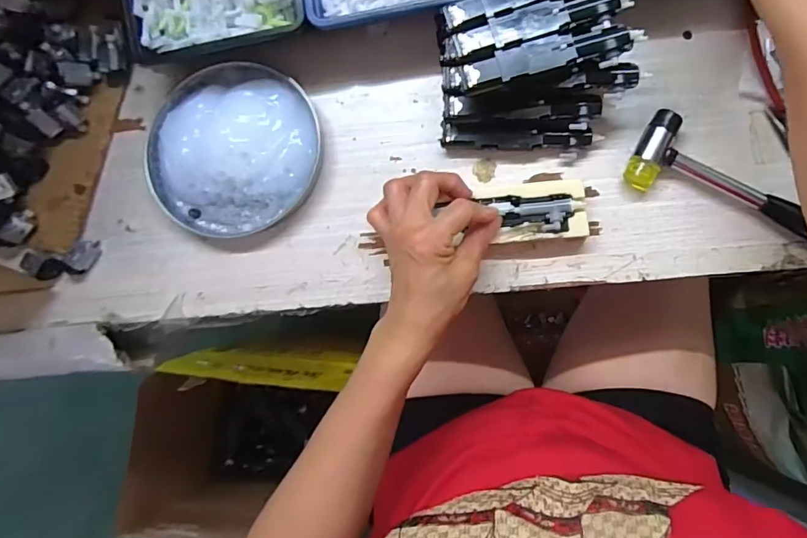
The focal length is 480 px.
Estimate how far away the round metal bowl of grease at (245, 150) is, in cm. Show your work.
Opposite edges: (234, 61), (234, 239)
Real size ~ 14.7 cm
Apparent size = 239 - 61 = 178 px
Depth = focal length * real size / apparent size = 480 * 14.7 / 178 = 39.6 cm
